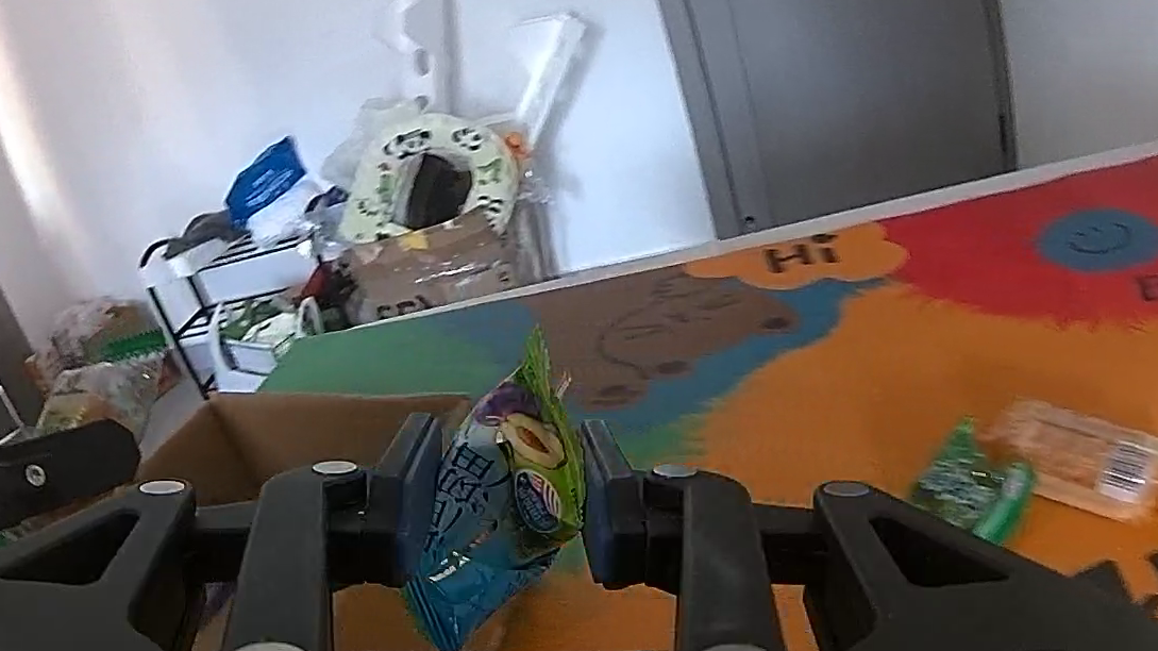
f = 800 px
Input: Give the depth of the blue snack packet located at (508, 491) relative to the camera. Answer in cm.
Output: 12.4 centimetres
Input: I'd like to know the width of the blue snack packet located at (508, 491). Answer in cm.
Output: 2.4 centimetres
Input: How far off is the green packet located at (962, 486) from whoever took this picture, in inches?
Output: 10.3 inches
